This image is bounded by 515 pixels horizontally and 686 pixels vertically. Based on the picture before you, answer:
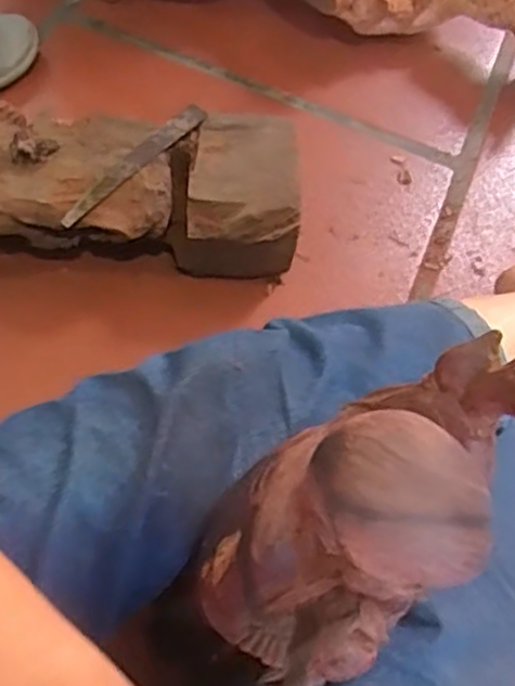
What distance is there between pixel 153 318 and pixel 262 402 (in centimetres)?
29.5

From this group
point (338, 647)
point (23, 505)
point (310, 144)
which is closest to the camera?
point (338, 647)

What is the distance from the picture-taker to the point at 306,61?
2.719 feet

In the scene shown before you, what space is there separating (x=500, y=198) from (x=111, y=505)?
1.873 ft

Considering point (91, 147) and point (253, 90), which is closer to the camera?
point (91, 147)

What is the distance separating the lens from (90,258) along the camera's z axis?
691 millimetres

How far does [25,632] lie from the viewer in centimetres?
24.3

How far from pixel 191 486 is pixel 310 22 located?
0.646 metres

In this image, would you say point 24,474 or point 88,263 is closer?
point 24,474

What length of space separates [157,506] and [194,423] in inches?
1.84

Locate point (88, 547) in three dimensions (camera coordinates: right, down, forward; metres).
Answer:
(-0.087, 0.104, 0.379)

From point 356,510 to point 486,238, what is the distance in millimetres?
608

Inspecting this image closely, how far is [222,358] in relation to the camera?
0.413 metres

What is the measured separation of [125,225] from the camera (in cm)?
62.2

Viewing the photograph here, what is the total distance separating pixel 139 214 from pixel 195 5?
0.369 metres

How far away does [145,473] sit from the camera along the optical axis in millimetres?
386

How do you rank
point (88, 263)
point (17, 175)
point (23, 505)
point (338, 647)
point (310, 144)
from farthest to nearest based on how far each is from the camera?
point (310, 144)
point (88, 263)
point (17, 175)
point (23, 505)
point (338, 647)

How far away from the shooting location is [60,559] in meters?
0.378

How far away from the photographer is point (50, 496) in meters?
0.384

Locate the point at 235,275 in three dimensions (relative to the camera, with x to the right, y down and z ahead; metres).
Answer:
(-0.021, -0.065, 0.689)

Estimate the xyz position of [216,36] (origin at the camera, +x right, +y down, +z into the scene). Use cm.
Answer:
(-4.9, -36.7, 83.0)

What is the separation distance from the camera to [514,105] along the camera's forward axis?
83.9cm

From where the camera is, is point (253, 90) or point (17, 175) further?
point (253, 90)
